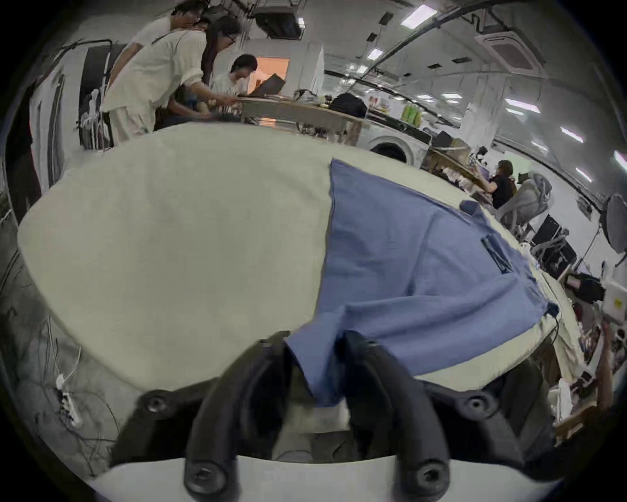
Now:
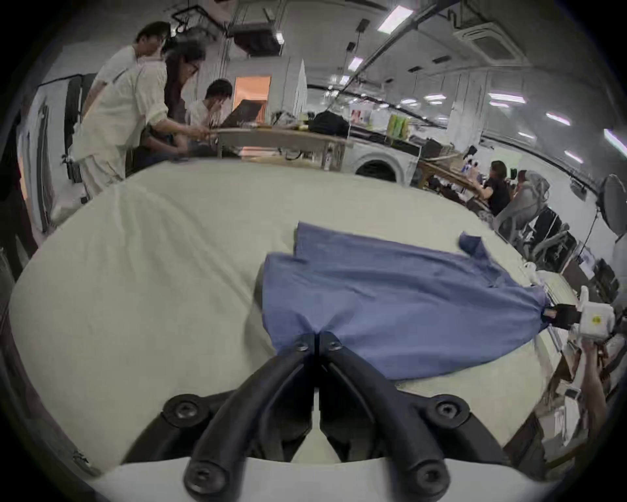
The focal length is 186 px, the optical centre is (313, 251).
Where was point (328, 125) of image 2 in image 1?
[347, 106]
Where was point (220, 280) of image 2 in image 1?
[273, 178]
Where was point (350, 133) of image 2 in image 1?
[367, 115]
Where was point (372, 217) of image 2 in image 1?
[387, 174]
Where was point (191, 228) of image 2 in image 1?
[239, 153]
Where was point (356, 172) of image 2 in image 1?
[370, 150]
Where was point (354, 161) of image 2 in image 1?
[368, 141]
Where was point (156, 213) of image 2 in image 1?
[200, 144]
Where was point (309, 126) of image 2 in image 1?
[329, 105]
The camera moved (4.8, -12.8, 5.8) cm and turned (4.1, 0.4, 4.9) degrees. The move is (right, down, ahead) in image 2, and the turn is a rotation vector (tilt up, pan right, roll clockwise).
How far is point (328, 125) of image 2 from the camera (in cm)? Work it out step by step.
Match in image 1: (347, 106)
Lens distortion: too large to triangulate
Estimated depth ≈ 100.1 cm
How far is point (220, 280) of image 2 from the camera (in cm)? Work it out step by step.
Match in image 1: (273, 178)
Lens distortion: too large to triangulate
Estimated depth ≈ 22.5 cm
